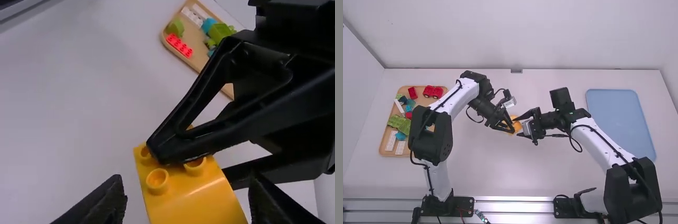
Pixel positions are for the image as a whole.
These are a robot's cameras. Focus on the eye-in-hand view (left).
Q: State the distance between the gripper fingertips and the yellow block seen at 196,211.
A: Approx. 16 mm
